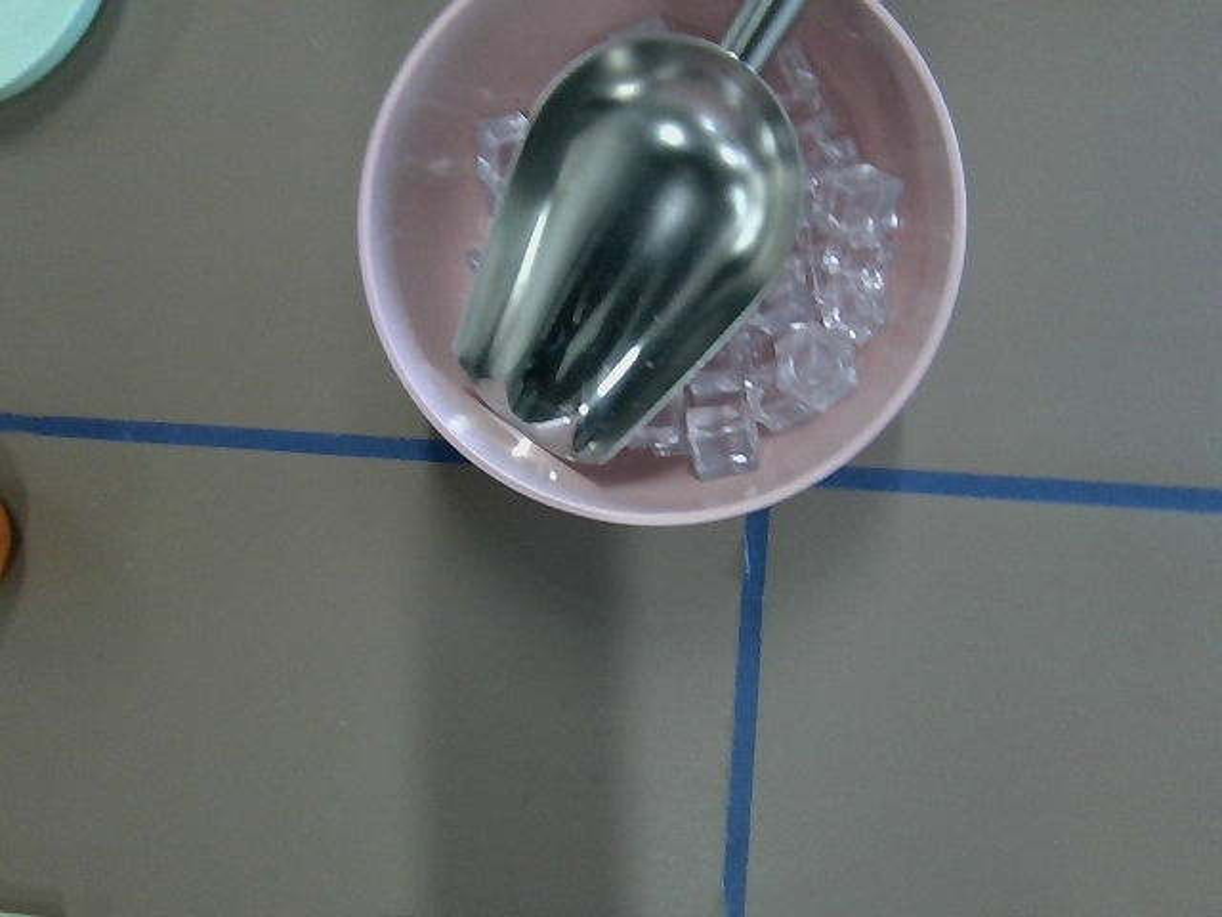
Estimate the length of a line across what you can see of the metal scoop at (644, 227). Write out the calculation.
Actual span ≈ 14.8 cm
Edge pixels: (557, 451), (716, 46)
Span in the image = √((716 - 557)² + (451 - 46)²) = 435 px
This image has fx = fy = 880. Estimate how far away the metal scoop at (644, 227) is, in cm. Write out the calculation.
Distance = focal length · actual span / span in the image = 880 · 14.8 / 435 = 29.9 cm
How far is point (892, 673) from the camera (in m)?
0.376
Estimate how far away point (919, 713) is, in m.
0.375
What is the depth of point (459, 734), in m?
0.393
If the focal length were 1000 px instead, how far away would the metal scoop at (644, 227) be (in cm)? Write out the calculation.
Distance = focal length · actual span / span in the image = 1000 · 14.8 / 435 = 34.0 cm
